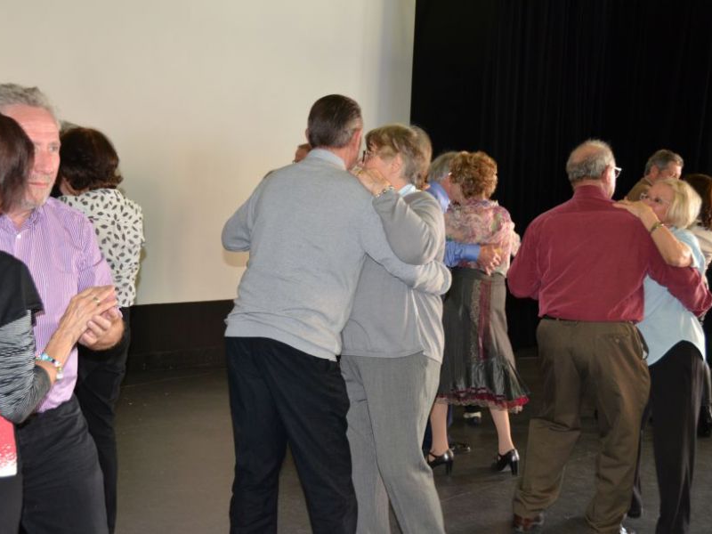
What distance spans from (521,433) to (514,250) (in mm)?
1240

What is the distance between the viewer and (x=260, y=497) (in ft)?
8.63

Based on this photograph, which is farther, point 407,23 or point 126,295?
point 407,23

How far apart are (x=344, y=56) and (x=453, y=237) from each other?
3.66m

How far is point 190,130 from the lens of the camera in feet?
22.0

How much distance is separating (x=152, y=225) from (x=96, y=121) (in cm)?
89

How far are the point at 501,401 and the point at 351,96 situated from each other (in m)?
4.03

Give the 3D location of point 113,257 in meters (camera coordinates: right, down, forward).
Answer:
(-0.89, -0.03, 3.17)

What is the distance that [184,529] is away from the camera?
3.51m

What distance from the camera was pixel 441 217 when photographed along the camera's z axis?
288cm

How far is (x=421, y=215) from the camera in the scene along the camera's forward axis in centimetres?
280

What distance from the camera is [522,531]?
366 centimetres

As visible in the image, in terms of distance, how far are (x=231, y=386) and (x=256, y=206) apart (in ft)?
1.85

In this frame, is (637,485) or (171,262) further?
(171,262)

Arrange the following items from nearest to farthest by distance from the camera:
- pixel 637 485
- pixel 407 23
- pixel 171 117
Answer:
pixel 637 485, pixel 171 117, pixel 407 23

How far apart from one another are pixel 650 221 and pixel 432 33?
17.8ft

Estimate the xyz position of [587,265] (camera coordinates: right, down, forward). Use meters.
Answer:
(0.91, -0.01, 3.40)

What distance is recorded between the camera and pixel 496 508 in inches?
156

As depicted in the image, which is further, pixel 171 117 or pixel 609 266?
pixel 171 117

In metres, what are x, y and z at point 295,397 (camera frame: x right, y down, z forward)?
(-0.18, 0.38, 2.53)

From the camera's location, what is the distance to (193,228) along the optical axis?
6.84 metres

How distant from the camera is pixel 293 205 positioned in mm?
2566

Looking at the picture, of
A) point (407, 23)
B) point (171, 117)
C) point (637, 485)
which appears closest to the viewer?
point (637, 485)
